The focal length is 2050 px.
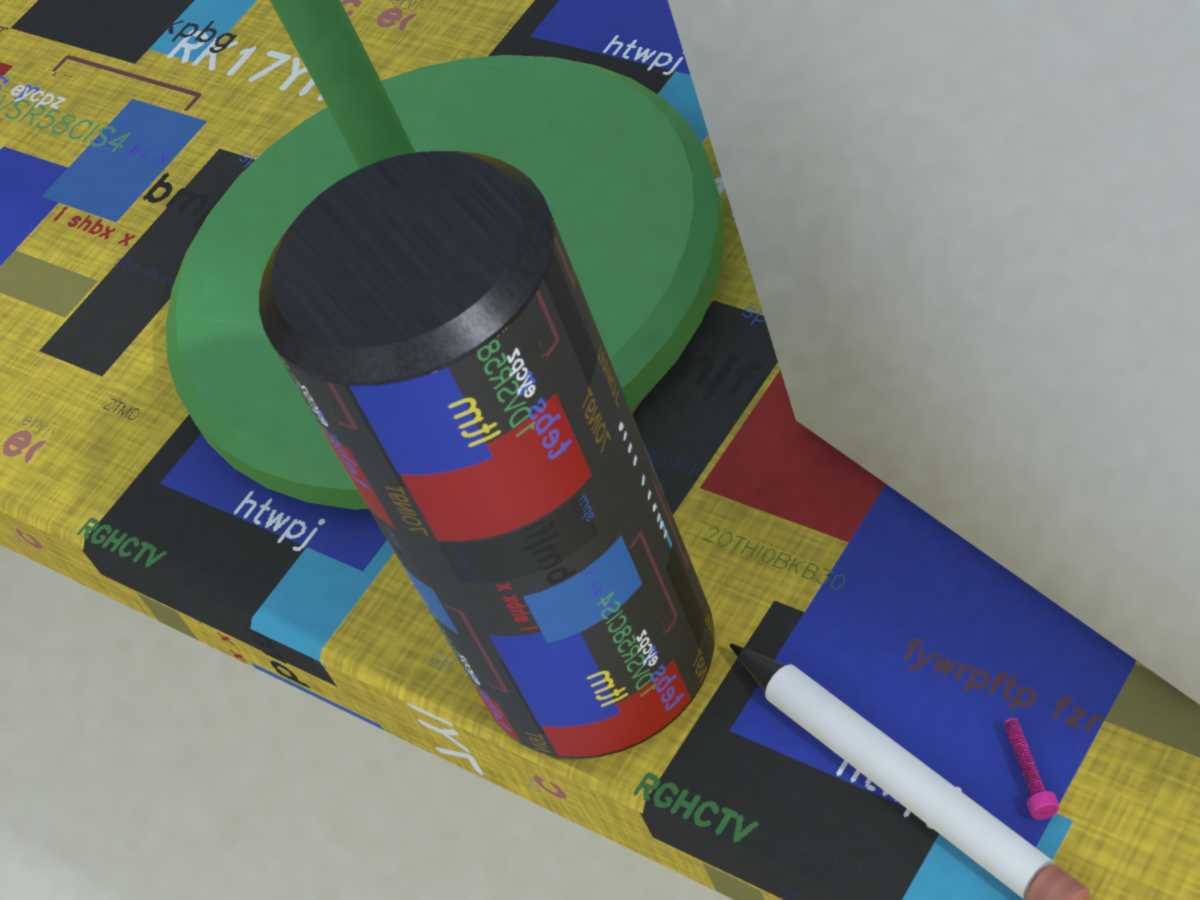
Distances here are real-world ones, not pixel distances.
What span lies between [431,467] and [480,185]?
0.049 meters

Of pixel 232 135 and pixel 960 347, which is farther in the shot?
pixel 232 135

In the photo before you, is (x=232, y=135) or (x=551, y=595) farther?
(x=232, y=135)

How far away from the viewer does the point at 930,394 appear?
0.403 meters

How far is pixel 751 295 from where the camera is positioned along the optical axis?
503 millimetres

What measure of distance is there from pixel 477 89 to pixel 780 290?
6.13 inches

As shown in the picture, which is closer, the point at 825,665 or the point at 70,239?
the point at 825,665

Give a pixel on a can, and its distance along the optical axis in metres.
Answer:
(493, 444), 0.350 metres

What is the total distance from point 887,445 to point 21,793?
1.127 meters

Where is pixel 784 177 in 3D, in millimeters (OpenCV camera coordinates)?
(35, -52, 388)

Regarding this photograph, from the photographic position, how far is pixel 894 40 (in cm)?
32.3

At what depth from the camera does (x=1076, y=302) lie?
1.093ft

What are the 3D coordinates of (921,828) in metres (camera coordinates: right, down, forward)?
(0.063, 0.075, 0.404)

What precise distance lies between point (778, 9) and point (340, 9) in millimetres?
145

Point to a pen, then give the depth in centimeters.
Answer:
[912, 783], 40.1 centimeters

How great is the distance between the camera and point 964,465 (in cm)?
41.3

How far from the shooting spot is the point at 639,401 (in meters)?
0.485

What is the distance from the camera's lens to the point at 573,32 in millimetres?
583

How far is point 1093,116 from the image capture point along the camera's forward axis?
0.293 metres
